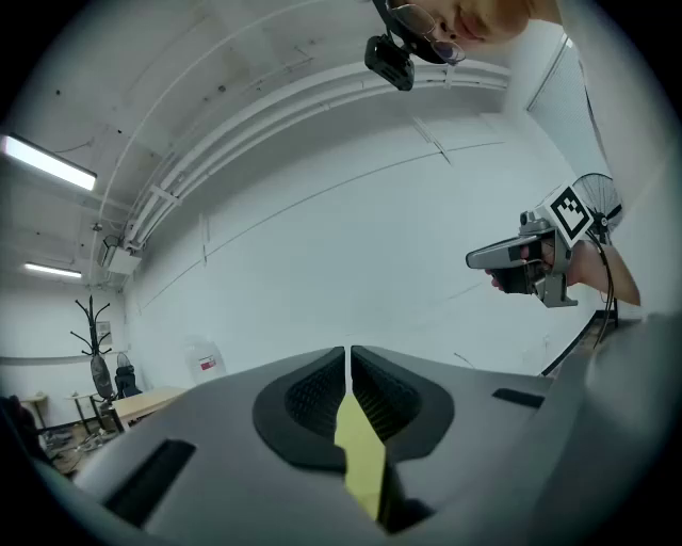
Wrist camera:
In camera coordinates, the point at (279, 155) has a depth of one hundred forty centimetres.
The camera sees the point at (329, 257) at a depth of one hundred twelve centimetres.
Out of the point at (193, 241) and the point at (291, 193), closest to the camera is the point at (291, 193).
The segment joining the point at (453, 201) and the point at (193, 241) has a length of two hundred sixty-five centimetres.
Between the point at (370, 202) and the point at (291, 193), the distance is sixty-eight centimetres.
